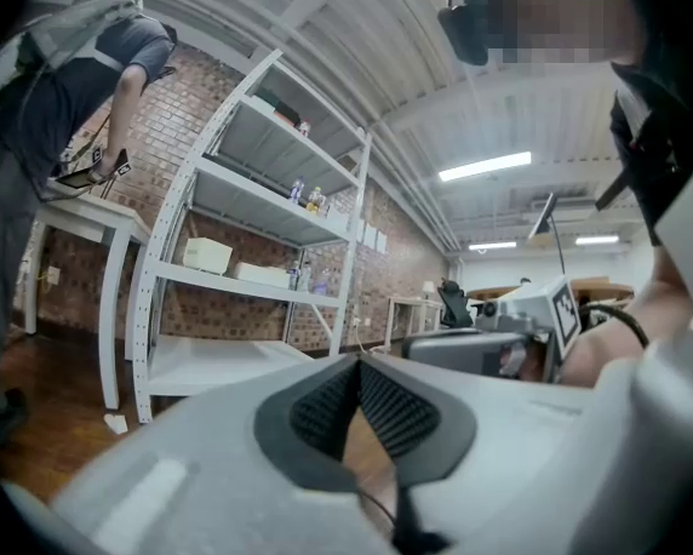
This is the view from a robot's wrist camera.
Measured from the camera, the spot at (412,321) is 3.14 m away.
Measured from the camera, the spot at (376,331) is 2.43 m away.
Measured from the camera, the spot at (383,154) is 2.10 m away.
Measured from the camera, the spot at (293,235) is 1.32 m away.
